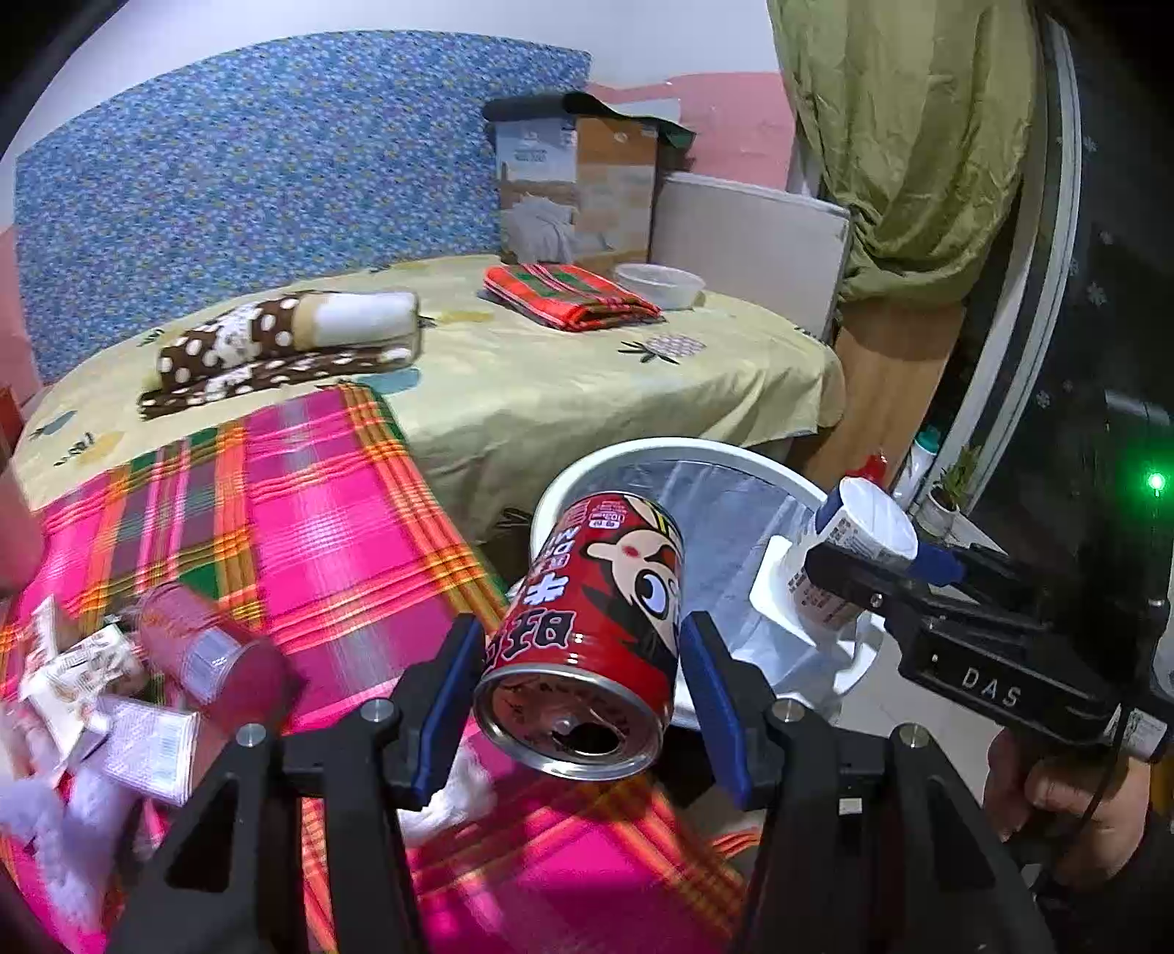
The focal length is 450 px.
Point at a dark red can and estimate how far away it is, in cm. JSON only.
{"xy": [577, 684], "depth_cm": 8.8}
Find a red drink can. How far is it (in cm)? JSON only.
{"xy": [230, 671], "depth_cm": 12.7}
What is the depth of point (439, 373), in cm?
60.9
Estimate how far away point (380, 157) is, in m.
0.913
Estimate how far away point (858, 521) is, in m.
0.151
